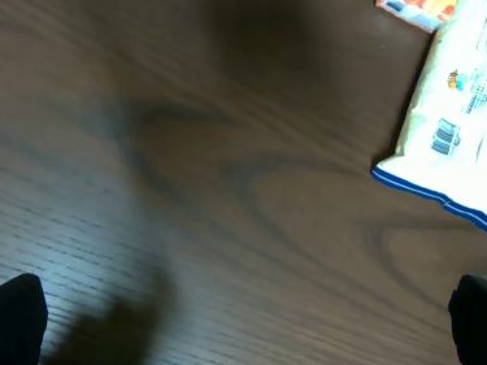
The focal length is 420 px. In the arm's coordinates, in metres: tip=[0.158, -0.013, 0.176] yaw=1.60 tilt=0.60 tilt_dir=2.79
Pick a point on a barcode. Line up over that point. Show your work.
Barcode: pixel (444, 139)
Going straight down, the gripper lands at: (171, 228)
Offset right in the image ≈ 0.185 m
Offset up in the image ≈ 0.063 m
Image right, in the arm's axes = (cos(yaw), sin(yaw)) = (cos(1.60), sin(1.60)) = (-0.029, 1.000)
Image up, in the arm's axes = (-sin(yaw), cos(yaw)) = (-1.000, -0.029)
Move = offset right · image right + offset up · image up = 0.185 · (-0.029, 1.000) + 0.063 · (-1.000, -0.029) = (-0.068, 0.183) m
Goal = tip + move = (0.158, -0.013) + (-0.068, 0.183) = (0.090, 0.170) m
Distance to move = √((-0.068)² + 0.183²) = 0.195 m
Lined up already (within 0.02 m)? 0.195 ≥ 0.02, so no
